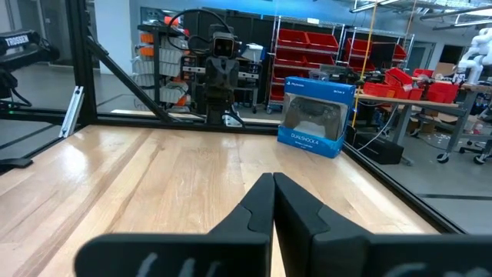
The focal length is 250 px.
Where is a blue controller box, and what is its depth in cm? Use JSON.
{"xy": [318, 100], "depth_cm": 62.3}
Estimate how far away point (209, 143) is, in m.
0.649
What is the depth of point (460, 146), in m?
3.315
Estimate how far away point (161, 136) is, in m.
0.664
